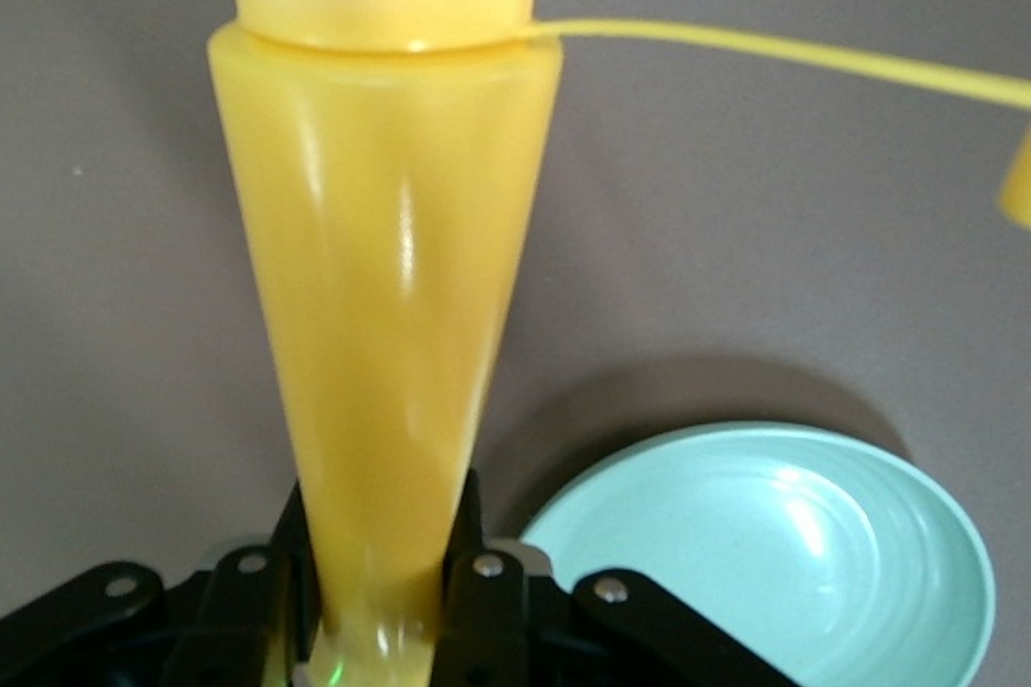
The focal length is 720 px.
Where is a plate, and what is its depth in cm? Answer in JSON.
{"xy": [804, 538], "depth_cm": 29.9}
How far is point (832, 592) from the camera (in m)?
0.307
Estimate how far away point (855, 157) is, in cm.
25.2
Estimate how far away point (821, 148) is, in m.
0.251
